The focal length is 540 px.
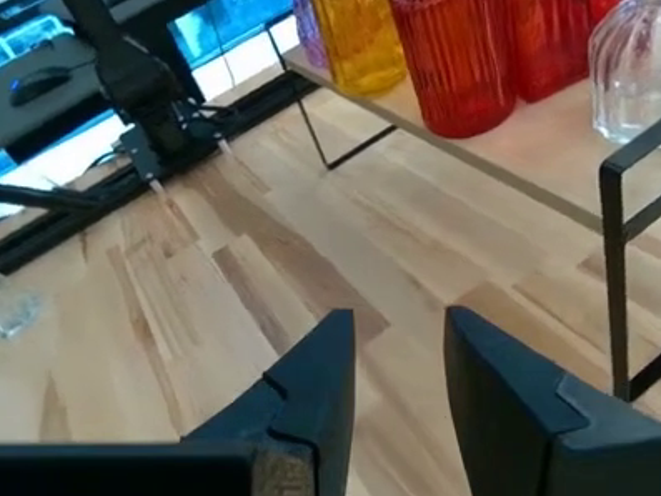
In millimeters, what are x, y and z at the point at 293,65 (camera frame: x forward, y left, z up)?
(531, 35, 180)

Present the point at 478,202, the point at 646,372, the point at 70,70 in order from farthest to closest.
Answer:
the point at 70,70, the point at 478,202, the point at 646,372

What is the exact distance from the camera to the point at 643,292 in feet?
1.235

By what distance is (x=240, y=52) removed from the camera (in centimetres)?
114.4

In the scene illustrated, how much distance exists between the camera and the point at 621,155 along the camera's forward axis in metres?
0.222

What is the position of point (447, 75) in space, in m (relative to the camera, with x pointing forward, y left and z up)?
(0.310, -0.068, 0.100)

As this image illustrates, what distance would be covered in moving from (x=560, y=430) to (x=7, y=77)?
1.549m

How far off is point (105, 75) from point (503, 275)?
1.727ft

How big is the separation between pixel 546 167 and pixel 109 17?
57.2 cm

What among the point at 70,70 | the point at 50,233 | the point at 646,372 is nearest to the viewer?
the point at 646,372

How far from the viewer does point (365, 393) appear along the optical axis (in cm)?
40.0

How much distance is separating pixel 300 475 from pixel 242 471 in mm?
16

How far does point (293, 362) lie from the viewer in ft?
0.264

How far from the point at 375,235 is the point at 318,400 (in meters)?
0.460

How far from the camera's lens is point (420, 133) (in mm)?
363

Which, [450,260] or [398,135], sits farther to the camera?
[398,135]

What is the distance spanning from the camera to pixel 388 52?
0.397 metres

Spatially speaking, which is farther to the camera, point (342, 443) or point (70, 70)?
point (70, 70)

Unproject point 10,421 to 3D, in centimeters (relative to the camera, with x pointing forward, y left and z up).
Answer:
(51.7, 29.9, -16.3)

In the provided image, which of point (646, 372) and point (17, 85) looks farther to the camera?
point (17, 85)

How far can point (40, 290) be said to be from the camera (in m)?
0.673

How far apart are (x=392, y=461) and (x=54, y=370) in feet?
1.219

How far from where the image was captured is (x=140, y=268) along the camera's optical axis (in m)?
0.629
